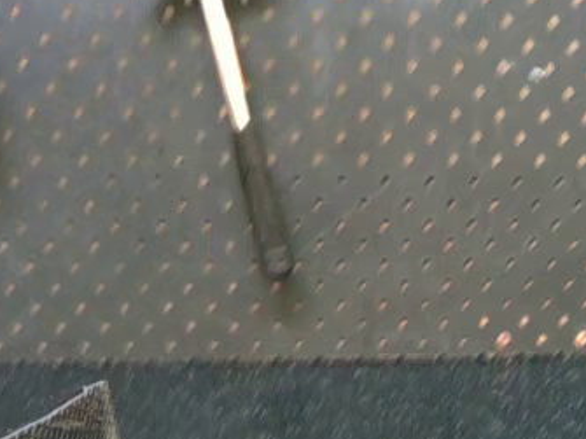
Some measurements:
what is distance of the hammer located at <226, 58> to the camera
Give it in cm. 29.9 cm
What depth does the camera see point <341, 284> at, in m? 0.346 m
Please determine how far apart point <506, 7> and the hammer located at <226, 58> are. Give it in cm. 15.0 cm
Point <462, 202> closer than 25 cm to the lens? no
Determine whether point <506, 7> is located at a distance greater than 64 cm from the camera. no
